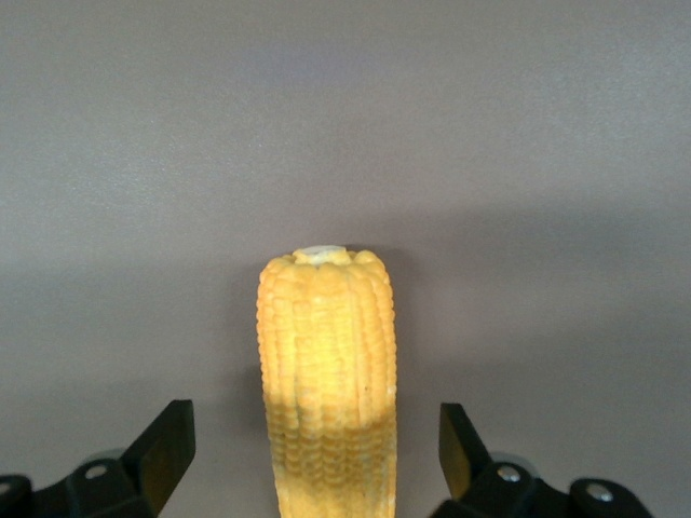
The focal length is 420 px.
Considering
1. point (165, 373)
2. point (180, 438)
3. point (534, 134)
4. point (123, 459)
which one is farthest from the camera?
point (165, 373)

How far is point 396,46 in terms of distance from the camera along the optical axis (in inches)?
6.52

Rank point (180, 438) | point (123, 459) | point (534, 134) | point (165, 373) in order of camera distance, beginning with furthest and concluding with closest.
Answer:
point (165, 373) > point (534, 134) > point (180, 438) > point (123, 459)

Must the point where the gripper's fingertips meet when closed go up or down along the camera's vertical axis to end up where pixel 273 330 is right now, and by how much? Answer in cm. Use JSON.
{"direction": "up", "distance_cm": 3.5}

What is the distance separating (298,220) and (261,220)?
0.051 ft

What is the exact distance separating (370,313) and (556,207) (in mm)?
93

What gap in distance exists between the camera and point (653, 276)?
0.577ft

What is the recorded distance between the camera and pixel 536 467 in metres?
0.191

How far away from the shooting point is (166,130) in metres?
0.173

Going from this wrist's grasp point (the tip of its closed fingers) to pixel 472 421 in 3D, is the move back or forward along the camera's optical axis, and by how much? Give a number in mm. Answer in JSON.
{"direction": "forward", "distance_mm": 25}

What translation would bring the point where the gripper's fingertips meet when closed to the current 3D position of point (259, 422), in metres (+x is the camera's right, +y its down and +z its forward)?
(-0.030, 0.015, 0.028)

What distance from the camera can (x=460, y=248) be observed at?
0.581 feet

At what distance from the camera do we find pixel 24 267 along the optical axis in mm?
184

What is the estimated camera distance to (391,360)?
15.4 cm

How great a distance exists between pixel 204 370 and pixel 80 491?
94mm

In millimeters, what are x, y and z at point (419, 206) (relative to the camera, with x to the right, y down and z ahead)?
(30, -23, 175)

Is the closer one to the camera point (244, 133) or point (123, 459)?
point (123, 459)

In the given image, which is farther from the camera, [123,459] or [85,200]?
[85,200]

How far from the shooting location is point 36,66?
171 millimetres

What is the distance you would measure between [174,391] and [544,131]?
19.6cm

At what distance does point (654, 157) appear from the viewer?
0.169m

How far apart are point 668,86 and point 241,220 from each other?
18.1cm

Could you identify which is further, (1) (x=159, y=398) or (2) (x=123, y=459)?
(1) (x=159, y=398)

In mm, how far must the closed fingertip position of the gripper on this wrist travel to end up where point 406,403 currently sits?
45

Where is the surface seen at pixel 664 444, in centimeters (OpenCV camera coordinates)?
(14.3, 8.3, 18.7)

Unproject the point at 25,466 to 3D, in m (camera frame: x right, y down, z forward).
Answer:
(-0.155, 0.099, 0.199)

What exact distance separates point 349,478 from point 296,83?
0.153 meters
